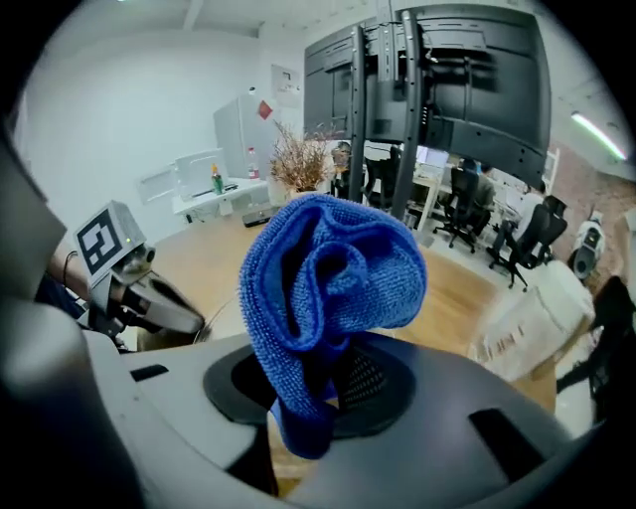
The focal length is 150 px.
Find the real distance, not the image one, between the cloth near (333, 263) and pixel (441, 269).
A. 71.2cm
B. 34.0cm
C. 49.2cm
B
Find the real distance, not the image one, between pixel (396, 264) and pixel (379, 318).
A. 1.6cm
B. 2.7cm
B
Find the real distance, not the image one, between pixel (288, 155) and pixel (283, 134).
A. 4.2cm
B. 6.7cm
B
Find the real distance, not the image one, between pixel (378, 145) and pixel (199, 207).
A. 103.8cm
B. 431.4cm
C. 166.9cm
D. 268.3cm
C
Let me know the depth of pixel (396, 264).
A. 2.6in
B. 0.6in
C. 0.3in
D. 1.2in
A
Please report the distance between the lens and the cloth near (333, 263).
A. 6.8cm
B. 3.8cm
A
